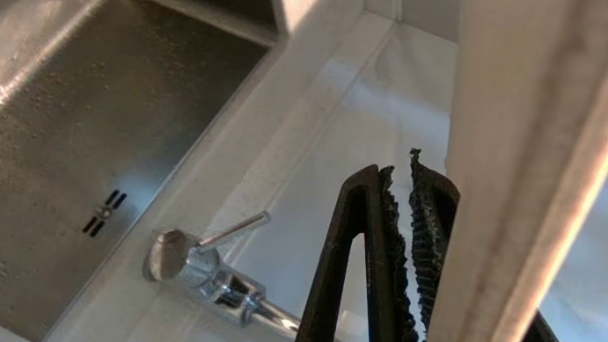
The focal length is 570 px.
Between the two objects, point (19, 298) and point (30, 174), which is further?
point (30, 174)

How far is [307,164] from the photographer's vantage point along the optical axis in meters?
0.654

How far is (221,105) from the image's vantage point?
58.3 cm

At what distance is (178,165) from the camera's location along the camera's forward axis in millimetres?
553

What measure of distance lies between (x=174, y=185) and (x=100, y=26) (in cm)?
22.0

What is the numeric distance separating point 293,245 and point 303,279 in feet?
0.139

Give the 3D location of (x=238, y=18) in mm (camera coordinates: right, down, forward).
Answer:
(-70, -162, 621)

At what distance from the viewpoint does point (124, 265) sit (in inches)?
20.12

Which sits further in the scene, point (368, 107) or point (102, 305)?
point (368, 107)

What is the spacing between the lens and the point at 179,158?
557 mm

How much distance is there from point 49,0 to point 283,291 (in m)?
0.378

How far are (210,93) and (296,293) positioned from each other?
221 millimetres

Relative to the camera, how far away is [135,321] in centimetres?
55.0

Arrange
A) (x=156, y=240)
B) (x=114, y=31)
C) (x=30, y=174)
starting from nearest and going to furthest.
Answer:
(x=156, y=240) → (x=30, y=174) → (x=114, y=31)

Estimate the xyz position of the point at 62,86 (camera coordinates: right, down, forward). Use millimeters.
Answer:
(-248, -86, 604)

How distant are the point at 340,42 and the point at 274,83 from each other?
14.9cm

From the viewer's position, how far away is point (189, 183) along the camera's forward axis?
54.8 cm

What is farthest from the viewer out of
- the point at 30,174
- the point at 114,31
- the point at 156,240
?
the point at 114,31

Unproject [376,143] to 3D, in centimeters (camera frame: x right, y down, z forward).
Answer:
(8.4, -3.2, 66.4)

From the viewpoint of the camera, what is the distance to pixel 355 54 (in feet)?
2.379

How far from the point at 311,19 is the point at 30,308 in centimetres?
40.1

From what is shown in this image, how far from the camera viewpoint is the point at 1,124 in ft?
1.915

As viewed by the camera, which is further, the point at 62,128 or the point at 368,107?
the point at 368,107
